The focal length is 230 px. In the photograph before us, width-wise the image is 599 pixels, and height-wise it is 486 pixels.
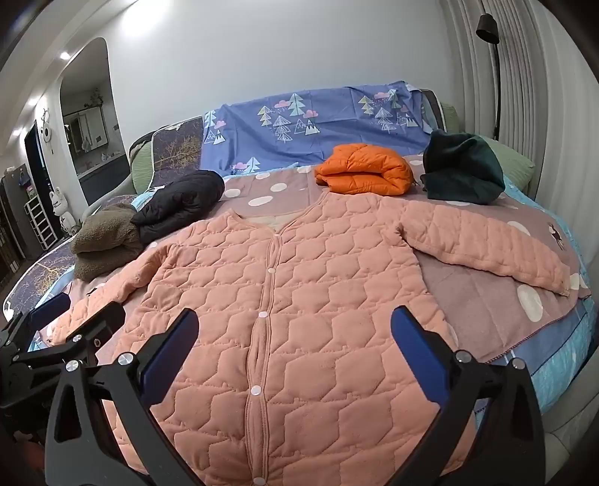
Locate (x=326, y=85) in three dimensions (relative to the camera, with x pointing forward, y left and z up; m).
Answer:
(1.174, -0.183, 1.000)

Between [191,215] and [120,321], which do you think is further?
[191,215]

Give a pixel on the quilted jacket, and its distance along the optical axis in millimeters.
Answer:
(318, 299), 294 millimeters

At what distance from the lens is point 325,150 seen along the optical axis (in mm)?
1165

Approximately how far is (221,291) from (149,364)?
0.275 meters

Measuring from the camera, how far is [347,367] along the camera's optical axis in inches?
8.17

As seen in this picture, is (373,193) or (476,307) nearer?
(476,307)

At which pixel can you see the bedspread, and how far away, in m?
(487, 318), 0.213 m

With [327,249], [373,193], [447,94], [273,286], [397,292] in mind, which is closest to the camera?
[397,292]

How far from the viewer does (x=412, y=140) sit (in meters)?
1.063

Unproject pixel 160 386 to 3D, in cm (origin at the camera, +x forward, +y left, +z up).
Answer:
(6.3, 5.1, -5.2)

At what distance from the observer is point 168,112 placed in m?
1.346

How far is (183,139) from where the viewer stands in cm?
128.5

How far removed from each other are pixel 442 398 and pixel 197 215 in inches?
24.70

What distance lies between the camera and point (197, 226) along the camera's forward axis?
0.497 m

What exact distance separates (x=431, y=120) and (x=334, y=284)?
1.302 metres

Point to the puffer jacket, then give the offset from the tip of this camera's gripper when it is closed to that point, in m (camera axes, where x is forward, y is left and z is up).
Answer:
(365,170), offset (0.388, -0.163, 0.217)

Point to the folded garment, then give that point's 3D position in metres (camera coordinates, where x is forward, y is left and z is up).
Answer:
(462, 172), at (0.450, -0.417, 0.185)

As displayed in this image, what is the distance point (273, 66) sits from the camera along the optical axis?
1.145m

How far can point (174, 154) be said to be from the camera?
1.310 m
